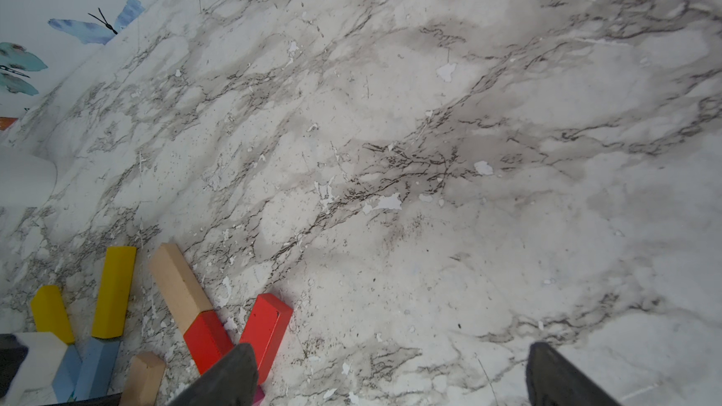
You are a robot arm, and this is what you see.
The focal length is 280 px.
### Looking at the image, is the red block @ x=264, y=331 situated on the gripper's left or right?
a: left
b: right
a

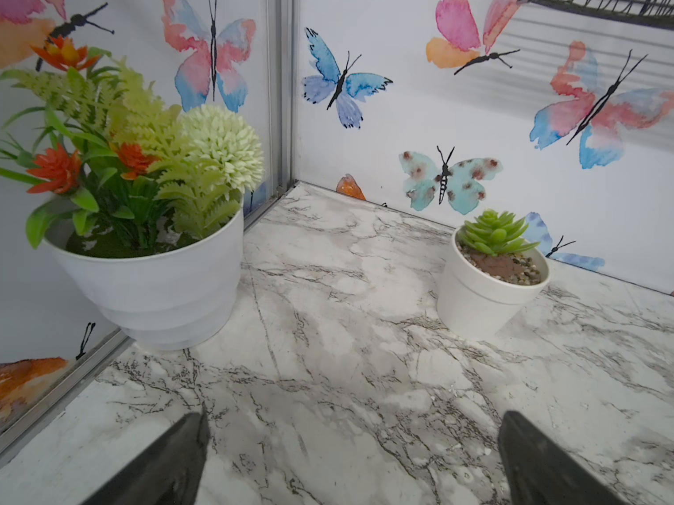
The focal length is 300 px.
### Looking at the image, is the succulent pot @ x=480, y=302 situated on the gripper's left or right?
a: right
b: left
a

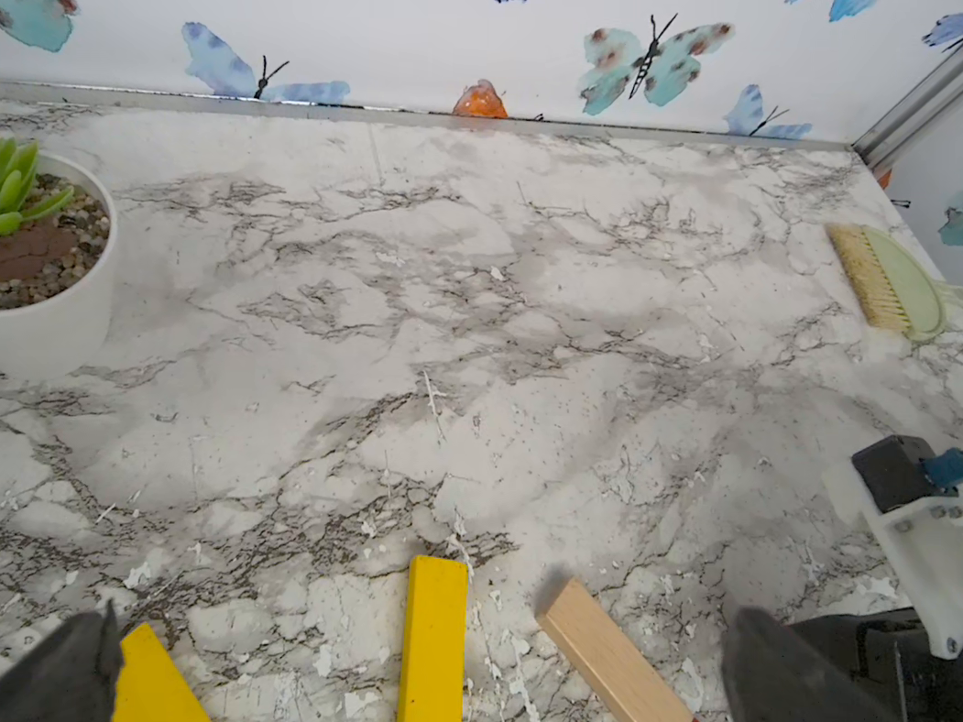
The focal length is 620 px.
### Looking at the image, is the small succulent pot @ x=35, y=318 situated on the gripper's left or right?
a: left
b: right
a

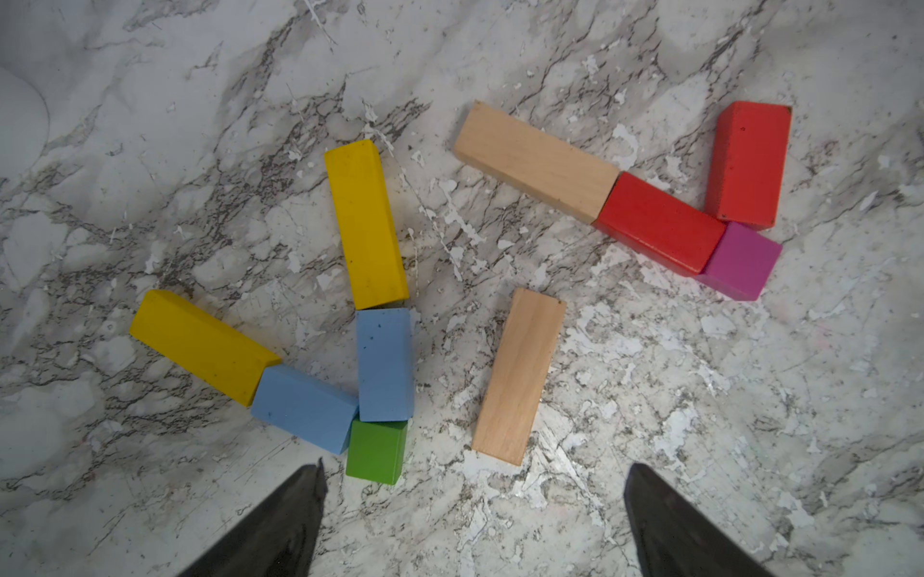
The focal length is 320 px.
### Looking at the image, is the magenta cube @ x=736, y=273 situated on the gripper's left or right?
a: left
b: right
b

